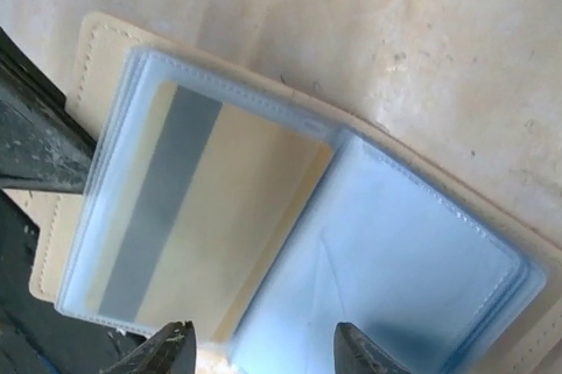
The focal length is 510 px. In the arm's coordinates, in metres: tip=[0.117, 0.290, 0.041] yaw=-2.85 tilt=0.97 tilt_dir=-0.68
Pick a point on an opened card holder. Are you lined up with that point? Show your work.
Opened card holder: at (398, 254)
Where the gripper would land if lowered straight down: (300, 321)
Offset right in the picture ≈ 0.033 m
Offset up in the picture ≈ 0.023 m
Picture right, in the arm's axes = (cos(yaw), sin(yaw)) = (cos(-2.85), sin(-2.85)) = (-0.958, -0.287)
Picture up, in the arm's axes = (-sin(yaw), cos(yaw)) = (0.287, -0.958)
Move = offset right × picture right + offset up × picture up = 0.033 × (-0.958, -0.287) + 0.023 × (0.287, -0.958) = (-0.025, -0.032) m
New position = tip + move = (0.117, 0.290) + (-0.025, -0.032) = (0.092, 0.258) m
Distance to move = √((-0.025)² + (-0.032)²) = 0.041 m
Lined up (within 0.02 m)? 0.041 ≥ 0.02, so no
